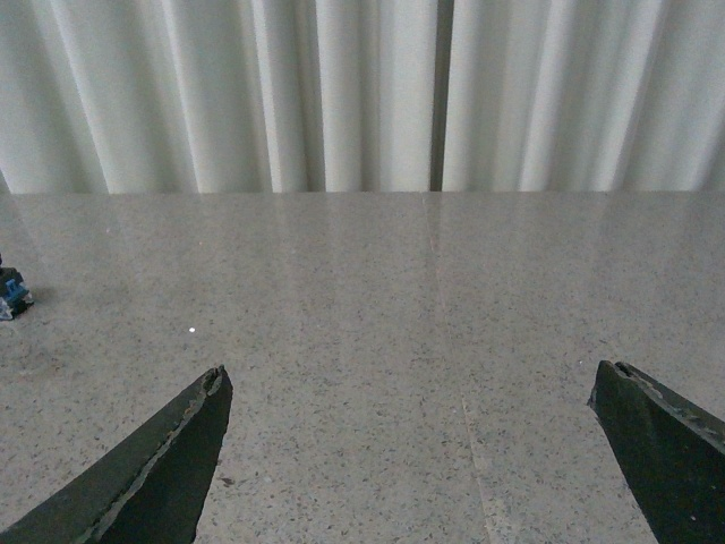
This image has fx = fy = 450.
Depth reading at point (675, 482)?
3.1 inches

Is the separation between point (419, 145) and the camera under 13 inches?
no

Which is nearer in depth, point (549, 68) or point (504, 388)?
point (504, 388)

